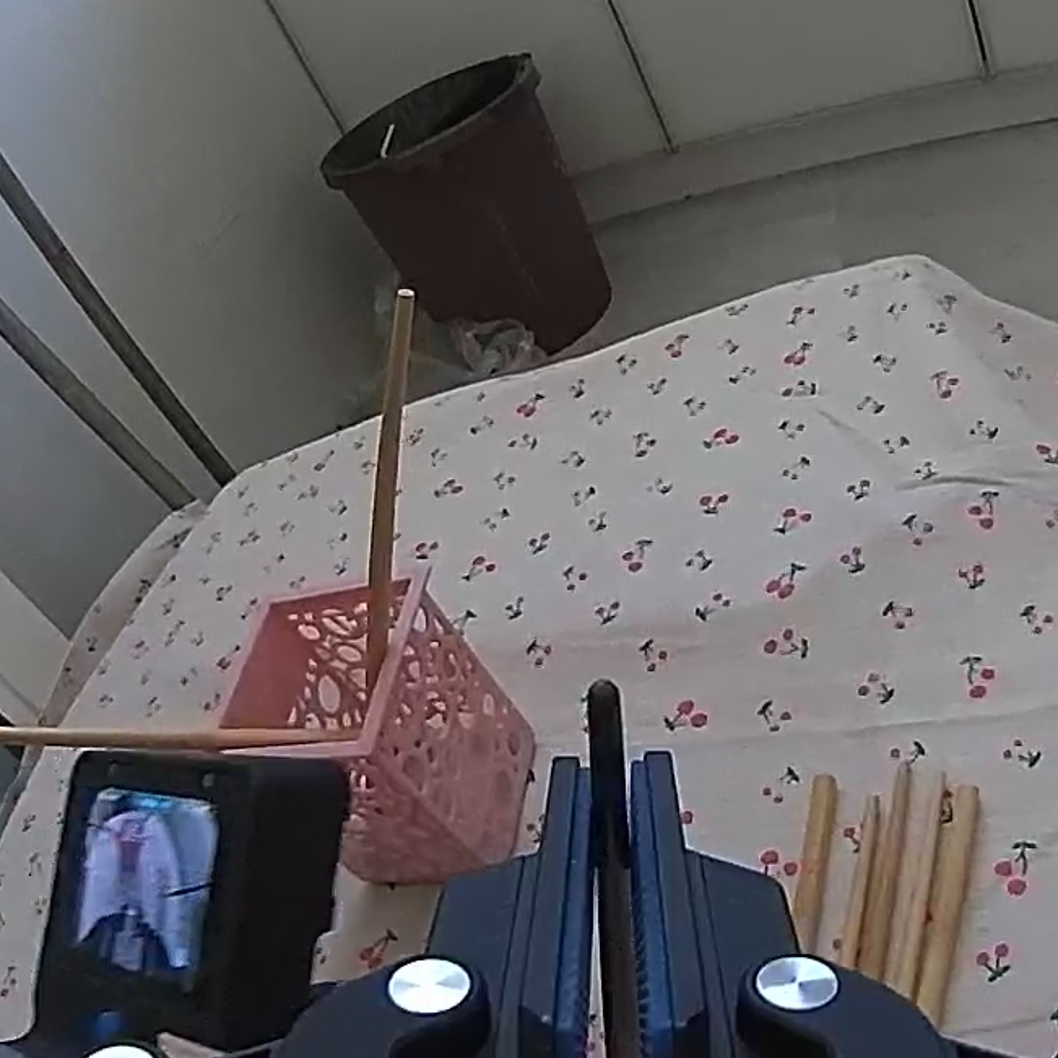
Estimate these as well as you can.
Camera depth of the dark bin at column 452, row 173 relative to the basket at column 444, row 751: farther.
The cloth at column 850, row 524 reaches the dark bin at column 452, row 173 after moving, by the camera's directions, 26 centimetres left, 36 centimetres up and 54 centimetres forward.
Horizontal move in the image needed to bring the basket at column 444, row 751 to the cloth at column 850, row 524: right.
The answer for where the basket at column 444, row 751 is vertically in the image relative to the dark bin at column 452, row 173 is down.
